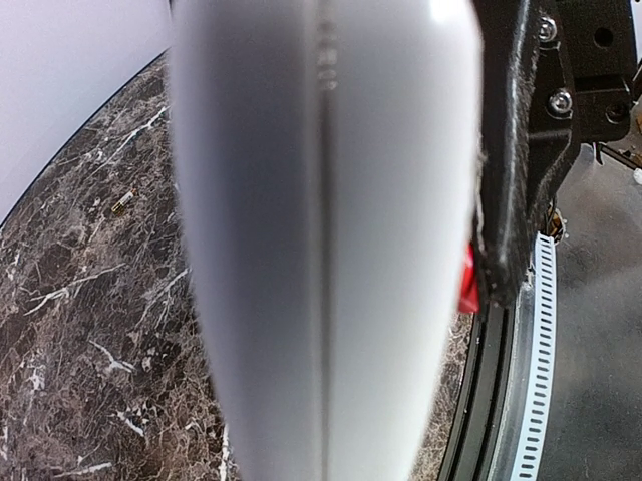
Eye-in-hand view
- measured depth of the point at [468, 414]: 313 millimetres
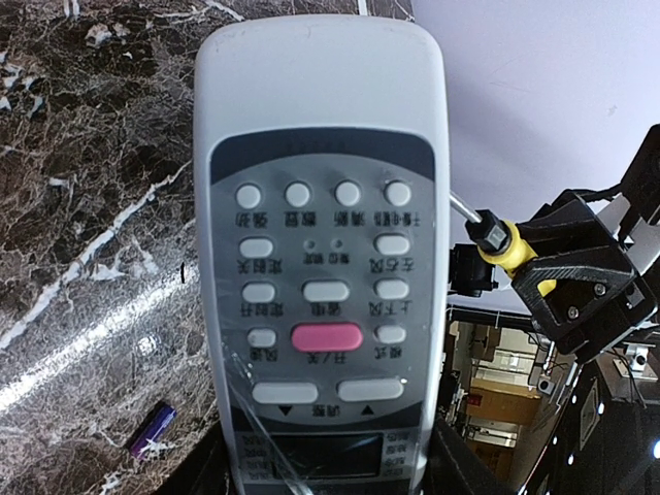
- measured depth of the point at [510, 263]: 137 millimetres
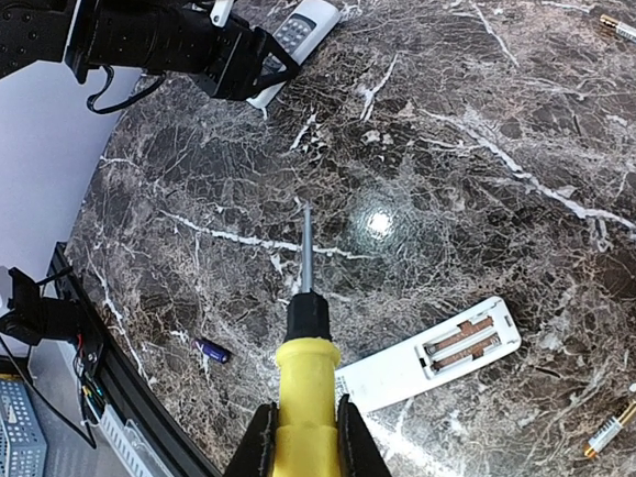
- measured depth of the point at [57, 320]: 431 millimetres
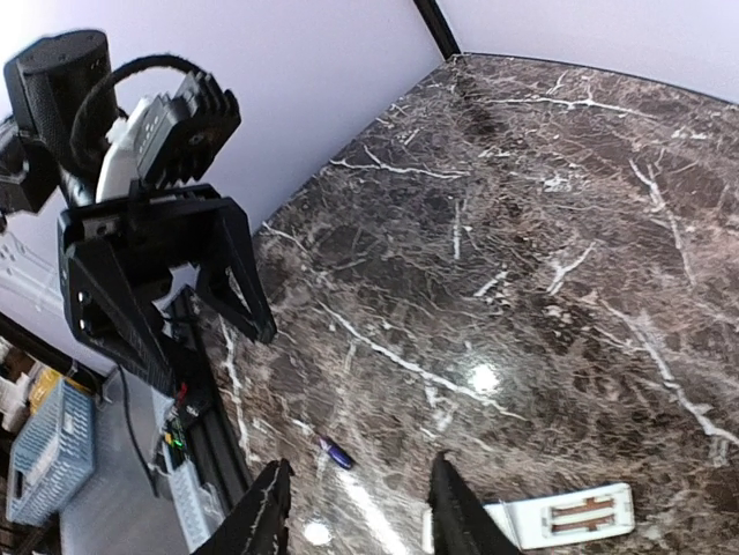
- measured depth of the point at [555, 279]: 333 millimetres
